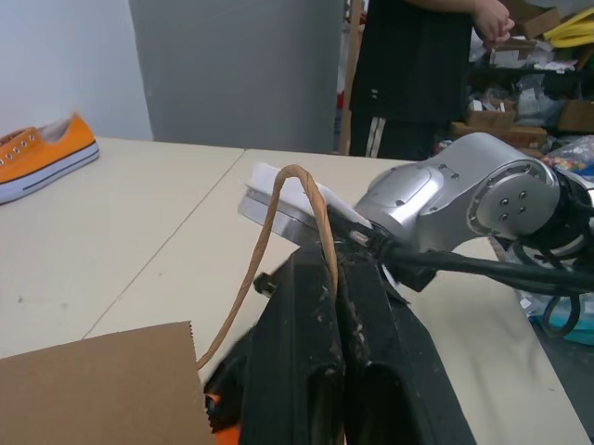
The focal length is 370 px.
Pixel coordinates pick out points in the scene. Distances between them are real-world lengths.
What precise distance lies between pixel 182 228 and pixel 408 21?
0.776 m

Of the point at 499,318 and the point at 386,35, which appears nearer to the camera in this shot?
the point at 499,318

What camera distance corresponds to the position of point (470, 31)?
35.43 inches

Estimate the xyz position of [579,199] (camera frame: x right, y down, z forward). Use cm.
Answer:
(18.7, -1.8, 23.8)

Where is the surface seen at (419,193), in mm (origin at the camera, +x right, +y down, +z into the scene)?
(72, -20, 214)

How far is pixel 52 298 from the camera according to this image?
0.345m

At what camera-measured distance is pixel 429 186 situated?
217 mm

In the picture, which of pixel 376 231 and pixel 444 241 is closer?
pixel 376 231

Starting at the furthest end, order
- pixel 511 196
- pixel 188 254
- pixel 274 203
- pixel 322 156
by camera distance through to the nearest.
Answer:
pixel 322 156 > pixel 188 254 > pixel 511 196 > pixel 274 203

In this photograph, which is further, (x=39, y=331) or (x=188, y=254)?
(x=188, y=254)

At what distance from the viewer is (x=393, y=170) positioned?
243mm

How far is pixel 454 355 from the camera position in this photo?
11.61 inches

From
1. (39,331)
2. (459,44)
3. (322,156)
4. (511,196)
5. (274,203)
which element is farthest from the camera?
(459,44)

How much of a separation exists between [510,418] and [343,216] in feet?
0.692

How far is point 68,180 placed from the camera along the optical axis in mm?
568

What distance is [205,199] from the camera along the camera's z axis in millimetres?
516

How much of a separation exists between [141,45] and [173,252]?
0.745 m

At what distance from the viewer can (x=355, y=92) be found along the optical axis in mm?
975

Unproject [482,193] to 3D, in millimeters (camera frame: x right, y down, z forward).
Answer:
(108, -19, 211)

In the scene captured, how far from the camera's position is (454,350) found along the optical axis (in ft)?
0.979

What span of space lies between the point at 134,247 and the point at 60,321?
0.382 feet

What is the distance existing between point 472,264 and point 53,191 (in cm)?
57.7

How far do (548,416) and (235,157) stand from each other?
562 mm
